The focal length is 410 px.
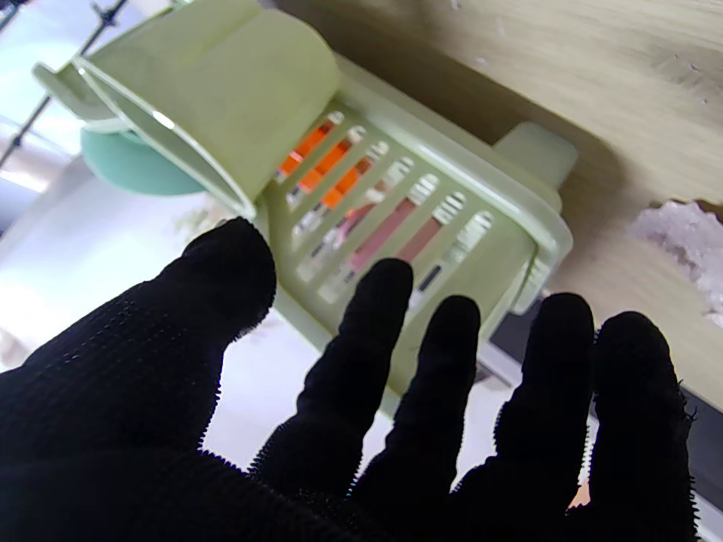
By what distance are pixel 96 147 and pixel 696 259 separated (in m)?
0.432

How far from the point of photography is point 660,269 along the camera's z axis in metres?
0.290

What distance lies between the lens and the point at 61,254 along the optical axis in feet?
3.129

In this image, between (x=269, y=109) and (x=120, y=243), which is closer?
(x=269, y=109)

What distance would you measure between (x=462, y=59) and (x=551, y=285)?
31.0cm

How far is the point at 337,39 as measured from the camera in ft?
1.200

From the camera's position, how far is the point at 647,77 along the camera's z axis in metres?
0.175

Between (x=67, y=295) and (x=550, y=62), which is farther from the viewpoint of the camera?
(x=67, y=295)

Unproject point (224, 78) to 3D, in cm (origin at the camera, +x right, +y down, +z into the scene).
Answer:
(-7.2, -10.2, 22.4)

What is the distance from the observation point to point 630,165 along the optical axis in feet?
0.744

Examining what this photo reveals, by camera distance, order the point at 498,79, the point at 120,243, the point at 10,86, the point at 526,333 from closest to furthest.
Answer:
the point at 498,79 → the point at 526,333 → the point at 120,243 → the point at 10,86

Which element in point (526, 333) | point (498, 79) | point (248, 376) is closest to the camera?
point (498, 79)

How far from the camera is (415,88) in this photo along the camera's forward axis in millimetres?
333

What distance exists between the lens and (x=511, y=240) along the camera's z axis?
0.235 metres

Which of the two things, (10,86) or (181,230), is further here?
(10,86)

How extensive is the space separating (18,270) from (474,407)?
1.040 metres

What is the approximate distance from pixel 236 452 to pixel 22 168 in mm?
1930

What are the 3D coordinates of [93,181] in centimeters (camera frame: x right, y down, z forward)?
(-64.1, -21.3, 102.0)

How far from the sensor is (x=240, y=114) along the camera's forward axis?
0.725 ft

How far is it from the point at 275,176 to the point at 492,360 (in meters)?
0.499

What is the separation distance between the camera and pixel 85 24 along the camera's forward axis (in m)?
2.143

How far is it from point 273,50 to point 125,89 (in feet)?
0.263

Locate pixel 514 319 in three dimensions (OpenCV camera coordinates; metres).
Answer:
(0.242, 0.077, 0.639)
